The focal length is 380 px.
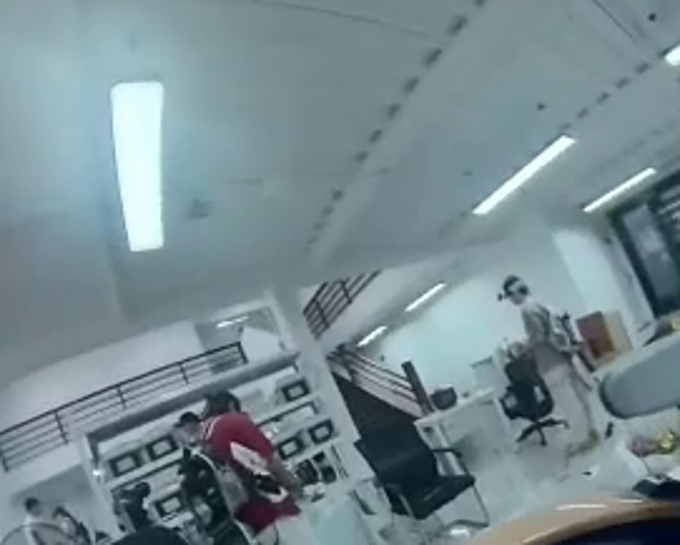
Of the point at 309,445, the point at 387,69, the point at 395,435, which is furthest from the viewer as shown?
the point at 309,445

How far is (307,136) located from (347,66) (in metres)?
0.566

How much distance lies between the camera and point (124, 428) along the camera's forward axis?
282.5 cm

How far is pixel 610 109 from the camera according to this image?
3.296 metres

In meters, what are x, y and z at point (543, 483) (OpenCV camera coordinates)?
(1.509, 1.565, 2.271)

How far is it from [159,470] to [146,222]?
5.819ft

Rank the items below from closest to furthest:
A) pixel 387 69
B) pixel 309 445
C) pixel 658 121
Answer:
pixel 387 69 < pixel 309 445 < pixel 658 121

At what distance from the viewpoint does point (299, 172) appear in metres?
2.947

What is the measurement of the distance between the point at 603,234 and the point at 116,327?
601.6 cm

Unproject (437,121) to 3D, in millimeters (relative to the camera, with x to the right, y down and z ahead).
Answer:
(697, -1185, 2921)

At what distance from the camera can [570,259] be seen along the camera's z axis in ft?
14.821

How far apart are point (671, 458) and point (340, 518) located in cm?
194.3

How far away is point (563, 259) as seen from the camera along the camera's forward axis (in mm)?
4486

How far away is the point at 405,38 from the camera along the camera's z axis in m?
2.106

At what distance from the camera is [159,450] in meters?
2.640

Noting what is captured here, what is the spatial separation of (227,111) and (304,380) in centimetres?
219.5

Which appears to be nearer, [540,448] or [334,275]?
[540,448]

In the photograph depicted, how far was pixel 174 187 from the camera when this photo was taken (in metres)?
2.518

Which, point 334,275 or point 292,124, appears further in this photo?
point 334,275

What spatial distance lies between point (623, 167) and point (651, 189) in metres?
0.605

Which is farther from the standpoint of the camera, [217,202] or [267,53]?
[217,202]

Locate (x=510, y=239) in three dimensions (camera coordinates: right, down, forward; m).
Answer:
(2.304, -0.541, 5.003)

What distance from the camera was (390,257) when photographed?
15.709ft
